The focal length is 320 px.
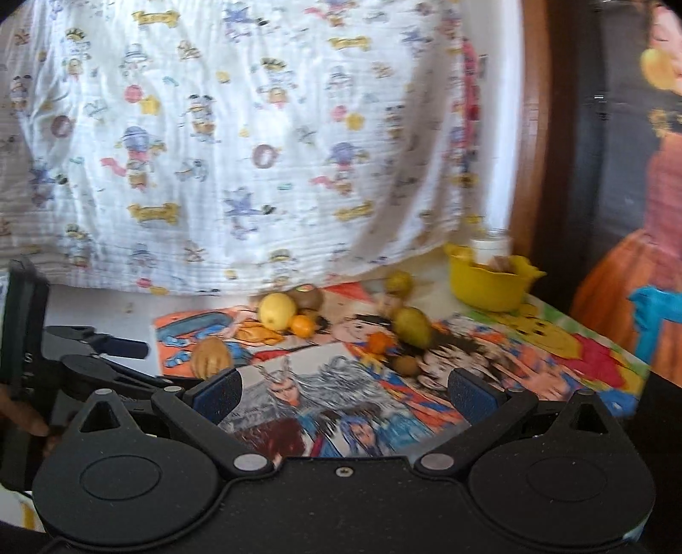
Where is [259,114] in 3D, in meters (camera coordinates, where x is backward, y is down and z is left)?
(-0.376, -0.246, 0.117)

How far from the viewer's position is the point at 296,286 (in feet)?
1.694

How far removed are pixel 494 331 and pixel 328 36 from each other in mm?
559

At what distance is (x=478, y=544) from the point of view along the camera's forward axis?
0.034m

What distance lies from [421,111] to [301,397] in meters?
0.516

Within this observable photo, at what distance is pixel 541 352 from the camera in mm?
441

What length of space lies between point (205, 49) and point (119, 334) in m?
0.442

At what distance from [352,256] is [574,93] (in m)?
0.819

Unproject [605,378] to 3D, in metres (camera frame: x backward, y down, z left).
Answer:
(-0.395, 0.143, -0.443)

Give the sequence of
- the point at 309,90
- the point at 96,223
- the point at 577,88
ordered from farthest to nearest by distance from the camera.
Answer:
the point at 577,88 > the point at 309,90 > the point at 96,223

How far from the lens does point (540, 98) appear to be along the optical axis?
0.536 meters

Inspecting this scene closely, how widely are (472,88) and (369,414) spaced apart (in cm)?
69.3

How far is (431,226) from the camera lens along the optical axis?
623 mm

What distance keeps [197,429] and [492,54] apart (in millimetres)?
903

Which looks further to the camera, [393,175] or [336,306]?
[336,306]

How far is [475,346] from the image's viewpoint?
48.2cm

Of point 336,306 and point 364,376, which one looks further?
point 336,306

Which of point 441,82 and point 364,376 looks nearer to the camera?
point 364,376

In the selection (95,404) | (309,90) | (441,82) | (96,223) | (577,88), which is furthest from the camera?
(577,88)

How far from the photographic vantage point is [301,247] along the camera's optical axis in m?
0.481

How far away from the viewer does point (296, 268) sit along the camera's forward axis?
1.623 feet

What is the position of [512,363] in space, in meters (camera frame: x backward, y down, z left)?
(-0.431, 0.106, -0.254)

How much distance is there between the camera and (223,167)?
0.381m
